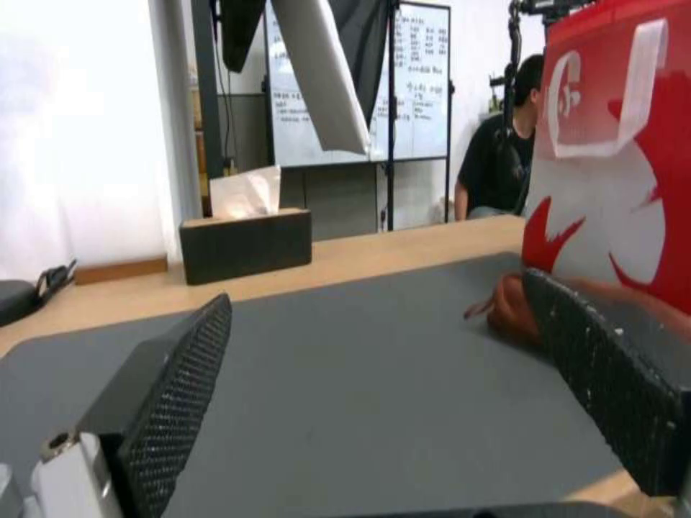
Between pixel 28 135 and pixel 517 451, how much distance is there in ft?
2.891

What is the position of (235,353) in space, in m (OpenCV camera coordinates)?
(-0.117, 0.076, 0.377)

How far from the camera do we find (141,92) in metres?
0.711

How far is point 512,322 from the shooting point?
0.394 m

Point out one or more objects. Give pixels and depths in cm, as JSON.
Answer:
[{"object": "bag", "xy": [612, 180], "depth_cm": 46.3}, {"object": "towel", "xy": [512, 313], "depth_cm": 39.5}]

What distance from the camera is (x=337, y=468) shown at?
0.803ft

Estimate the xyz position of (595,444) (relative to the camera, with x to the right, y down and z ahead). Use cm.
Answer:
(19.5, 10.8, 27.1)

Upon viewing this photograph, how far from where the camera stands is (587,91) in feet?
1.622

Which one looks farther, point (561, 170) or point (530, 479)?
point (561, 170)

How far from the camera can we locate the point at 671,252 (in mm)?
403

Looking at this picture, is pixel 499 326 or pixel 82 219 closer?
pixel 499 326

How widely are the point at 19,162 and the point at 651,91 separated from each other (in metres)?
1.022

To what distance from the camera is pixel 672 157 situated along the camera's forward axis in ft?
1.332

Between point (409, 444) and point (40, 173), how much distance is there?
2.633 ft

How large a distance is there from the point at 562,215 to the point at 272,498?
522 millimetres

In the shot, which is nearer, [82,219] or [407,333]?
[407,333]

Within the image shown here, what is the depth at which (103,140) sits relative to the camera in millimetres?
707

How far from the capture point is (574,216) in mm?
520
